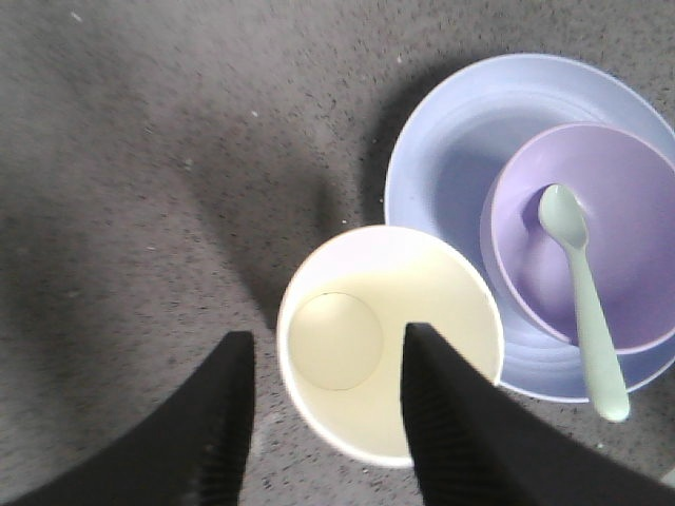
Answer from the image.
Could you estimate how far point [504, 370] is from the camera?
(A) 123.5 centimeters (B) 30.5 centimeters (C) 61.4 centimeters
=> (B)
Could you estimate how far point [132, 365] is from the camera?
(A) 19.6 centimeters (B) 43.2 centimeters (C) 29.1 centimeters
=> (C)
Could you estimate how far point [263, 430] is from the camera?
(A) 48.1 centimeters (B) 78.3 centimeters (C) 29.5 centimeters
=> (C)
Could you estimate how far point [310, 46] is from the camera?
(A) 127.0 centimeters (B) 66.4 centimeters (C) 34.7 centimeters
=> (C)
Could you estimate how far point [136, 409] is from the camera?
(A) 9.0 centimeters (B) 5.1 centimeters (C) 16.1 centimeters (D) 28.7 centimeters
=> (D)
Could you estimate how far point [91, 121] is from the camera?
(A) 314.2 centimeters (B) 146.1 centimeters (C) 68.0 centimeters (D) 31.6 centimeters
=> (D)
